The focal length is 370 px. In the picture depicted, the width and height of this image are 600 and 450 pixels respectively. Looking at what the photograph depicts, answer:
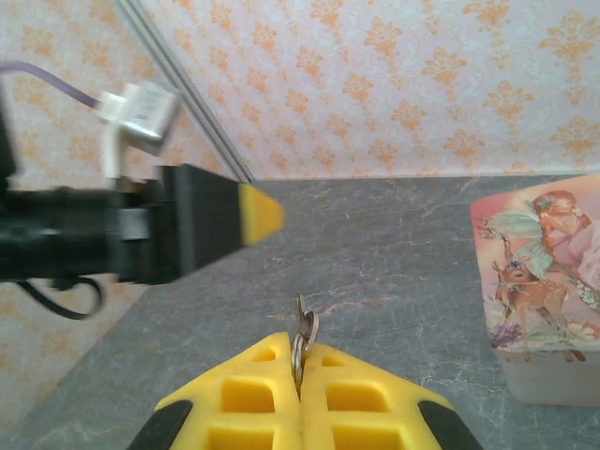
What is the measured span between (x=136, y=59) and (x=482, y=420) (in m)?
0.856

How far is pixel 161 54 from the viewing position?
78.8cm

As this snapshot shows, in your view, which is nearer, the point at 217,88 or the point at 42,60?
the point at 42,60

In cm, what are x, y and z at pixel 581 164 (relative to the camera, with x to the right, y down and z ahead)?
(36.3, -7.5, 47.4)

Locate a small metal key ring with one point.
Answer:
(304,336)

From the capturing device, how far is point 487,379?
1.080 ft

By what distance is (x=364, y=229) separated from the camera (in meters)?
0.574

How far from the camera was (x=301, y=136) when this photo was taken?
29.59 inches

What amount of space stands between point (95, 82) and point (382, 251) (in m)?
0.646

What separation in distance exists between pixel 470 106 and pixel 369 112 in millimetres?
162

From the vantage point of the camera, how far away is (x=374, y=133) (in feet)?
2.095

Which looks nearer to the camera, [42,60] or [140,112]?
[140,112]

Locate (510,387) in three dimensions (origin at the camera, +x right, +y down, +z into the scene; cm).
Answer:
(16.9, 13.6, 29.8)

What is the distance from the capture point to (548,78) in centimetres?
43.1

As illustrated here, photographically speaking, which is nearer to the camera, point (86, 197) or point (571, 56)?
point (86, 197)

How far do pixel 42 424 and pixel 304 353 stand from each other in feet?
2.355

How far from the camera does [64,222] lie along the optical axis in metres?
0.212

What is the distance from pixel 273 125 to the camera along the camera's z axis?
77.8cm
